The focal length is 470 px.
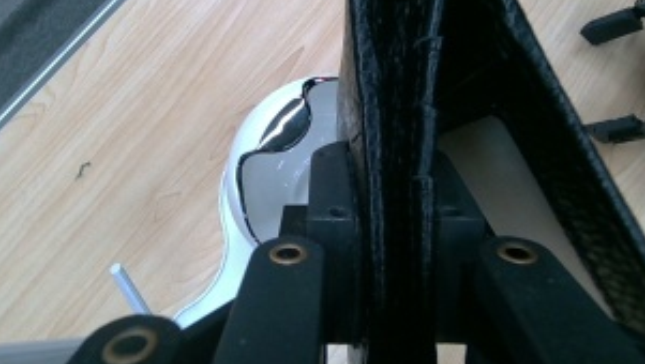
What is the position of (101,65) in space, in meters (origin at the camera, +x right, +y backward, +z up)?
(-0.213, -0.443, 0.113)

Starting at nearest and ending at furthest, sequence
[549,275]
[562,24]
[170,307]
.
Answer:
1. [549,275]
2. [170,307]
3. [562,24]

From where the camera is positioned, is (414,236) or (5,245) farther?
(5,245)

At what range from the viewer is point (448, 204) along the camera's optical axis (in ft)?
0.271

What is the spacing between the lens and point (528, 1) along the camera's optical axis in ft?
1.338

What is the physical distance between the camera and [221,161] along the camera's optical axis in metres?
0.401

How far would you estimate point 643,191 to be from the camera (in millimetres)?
353

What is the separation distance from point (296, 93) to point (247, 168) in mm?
54

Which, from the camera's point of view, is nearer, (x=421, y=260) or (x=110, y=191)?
(x=421, y=260)

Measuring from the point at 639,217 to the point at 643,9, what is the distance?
158 millimetres

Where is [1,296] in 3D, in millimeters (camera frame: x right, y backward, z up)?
(-267, -393, -95)

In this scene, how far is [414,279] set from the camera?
7.9 centimetres

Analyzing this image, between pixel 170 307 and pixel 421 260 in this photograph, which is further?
pixel 170 307

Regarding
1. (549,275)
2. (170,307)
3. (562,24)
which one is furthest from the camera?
(562,24)

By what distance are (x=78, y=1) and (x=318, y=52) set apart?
3.558 feet

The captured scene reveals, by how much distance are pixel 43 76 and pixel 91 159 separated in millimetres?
925

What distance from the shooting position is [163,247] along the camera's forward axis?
0.387 m

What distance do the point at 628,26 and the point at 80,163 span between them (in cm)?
47.7

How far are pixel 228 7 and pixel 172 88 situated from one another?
9.8cm

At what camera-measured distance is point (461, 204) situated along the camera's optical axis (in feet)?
0.271

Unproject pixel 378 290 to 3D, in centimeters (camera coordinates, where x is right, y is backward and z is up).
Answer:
(0.9, -8.0, -1.8)

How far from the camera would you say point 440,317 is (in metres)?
0.081

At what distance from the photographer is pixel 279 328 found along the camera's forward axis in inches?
2.32
